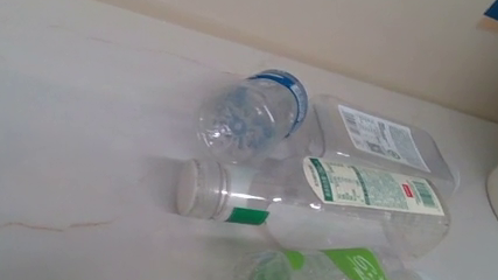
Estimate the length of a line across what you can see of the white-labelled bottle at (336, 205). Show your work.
True size ≈ 20.4 cm
Endpoints: (177, 191), (448, 215)
Size in the image = √((448 - 177)² + (215 - 191)²) = 272 px
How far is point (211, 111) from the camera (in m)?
0.353
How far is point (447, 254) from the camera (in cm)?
42.6
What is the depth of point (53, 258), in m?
0.269
